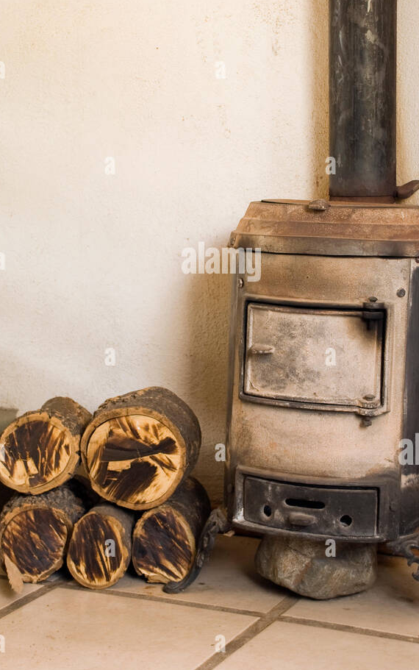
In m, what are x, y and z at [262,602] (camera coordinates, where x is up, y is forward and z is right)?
(-0.70, 2.76, 0.14)

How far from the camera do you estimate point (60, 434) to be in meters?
2.85

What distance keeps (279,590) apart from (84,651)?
0.62 meters

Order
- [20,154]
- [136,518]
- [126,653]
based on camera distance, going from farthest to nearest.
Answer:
[20,154], [136,518], [126,653]

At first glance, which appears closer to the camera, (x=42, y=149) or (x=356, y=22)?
(x=356, y=22)

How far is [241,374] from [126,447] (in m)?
0.40

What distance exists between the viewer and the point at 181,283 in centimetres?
327

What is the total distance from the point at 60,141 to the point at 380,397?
1.46 meters

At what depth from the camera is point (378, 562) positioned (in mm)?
3060

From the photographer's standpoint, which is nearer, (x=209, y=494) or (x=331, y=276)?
(x=331, y=276)

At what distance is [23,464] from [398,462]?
1.02 m

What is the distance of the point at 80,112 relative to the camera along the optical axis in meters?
3.33

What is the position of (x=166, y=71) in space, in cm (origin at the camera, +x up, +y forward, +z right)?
(81, 319, -13)

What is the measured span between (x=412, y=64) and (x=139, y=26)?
868 mm

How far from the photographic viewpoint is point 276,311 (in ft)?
8.44

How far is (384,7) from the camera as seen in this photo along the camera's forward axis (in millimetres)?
2671

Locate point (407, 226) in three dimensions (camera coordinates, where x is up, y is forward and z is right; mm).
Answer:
(261, 2506, 476)

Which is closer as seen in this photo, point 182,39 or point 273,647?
point 273,647

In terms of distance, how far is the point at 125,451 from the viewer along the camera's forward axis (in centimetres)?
283

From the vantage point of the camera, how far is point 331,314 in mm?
2503

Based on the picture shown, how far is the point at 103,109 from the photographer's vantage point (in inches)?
130

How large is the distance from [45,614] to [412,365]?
1116 millimetres

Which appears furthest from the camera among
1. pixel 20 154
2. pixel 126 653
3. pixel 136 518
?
pixel 20 154
